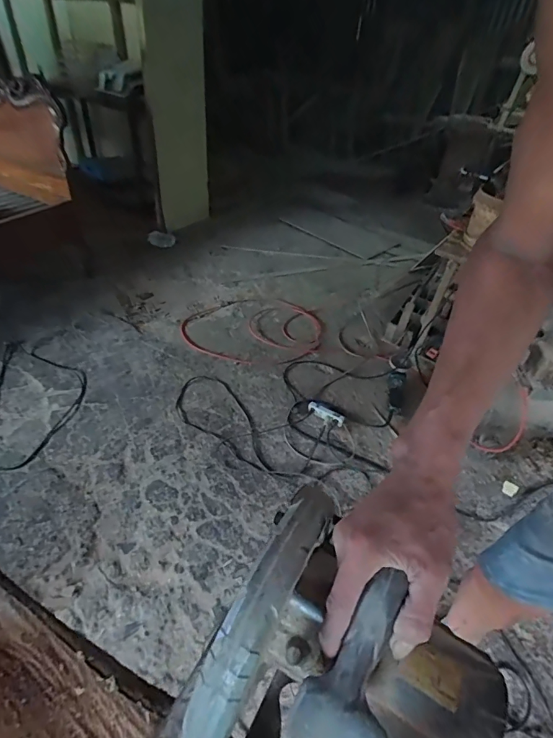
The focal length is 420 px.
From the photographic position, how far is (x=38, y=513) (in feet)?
4.00

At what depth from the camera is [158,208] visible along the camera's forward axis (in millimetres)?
2473

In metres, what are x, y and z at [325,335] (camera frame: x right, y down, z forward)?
(0.225, -0.156, 1.933)

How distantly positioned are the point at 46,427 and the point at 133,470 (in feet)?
1.17

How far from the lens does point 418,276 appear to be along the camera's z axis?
7.269 ft

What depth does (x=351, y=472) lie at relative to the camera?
55.34 inches

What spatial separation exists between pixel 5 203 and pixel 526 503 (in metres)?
2.26

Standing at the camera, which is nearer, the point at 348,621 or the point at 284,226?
the point at 348,621

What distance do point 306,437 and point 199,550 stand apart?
52.4cm

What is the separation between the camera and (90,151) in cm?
213.8

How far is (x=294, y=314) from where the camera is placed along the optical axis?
200.5 cm

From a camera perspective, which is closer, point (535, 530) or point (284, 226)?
point (535, 530)

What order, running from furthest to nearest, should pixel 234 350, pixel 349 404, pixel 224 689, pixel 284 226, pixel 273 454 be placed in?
pixel 284 226
pixel 234 350
pixel 349 404
pixel 273 454
pixel 224 689

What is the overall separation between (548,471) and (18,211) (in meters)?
2.21

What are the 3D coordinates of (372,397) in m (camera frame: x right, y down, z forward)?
(0.375, 0.110, 1.632)

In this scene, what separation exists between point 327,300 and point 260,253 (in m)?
0.55

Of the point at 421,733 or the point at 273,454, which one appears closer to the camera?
the point at 421,733

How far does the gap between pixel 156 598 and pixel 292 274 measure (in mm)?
1661

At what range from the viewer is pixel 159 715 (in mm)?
376

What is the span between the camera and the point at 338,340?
1.93 metres

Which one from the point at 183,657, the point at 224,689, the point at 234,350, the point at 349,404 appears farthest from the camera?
the point at 234,350

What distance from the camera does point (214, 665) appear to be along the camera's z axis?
1.025ft

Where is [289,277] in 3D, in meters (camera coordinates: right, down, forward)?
(0.071, -0.489, 2.233)
